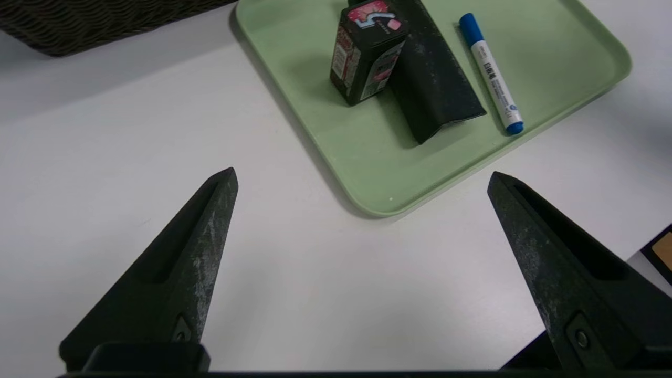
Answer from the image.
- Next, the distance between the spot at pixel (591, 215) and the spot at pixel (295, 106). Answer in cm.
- 30.2 cm
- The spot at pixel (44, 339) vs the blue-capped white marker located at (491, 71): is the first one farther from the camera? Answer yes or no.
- no
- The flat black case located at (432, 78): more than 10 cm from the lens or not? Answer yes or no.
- yes
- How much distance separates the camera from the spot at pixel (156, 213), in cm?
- 26.7 cm
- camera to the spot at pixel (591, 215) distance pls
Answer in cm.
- 32.2 cm
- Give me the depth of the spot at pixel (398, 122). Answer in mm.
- 325 mm
